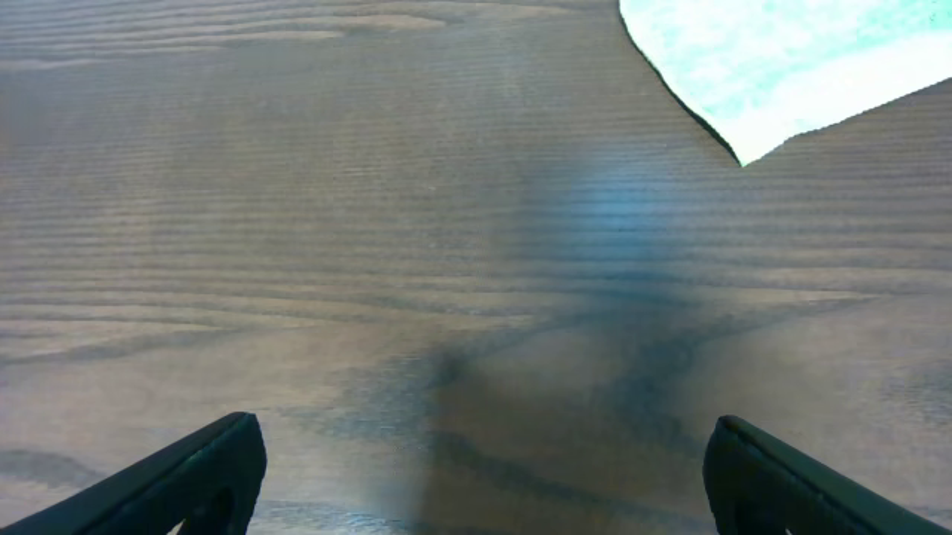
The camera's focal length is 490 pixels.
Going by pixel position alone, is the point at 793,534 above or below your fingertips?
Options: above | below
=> below
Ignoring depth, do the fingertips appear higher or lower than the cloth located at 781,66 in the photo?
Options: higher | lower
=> lower
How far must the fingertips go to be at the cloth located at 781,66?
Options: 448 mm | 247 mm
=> 247 mm
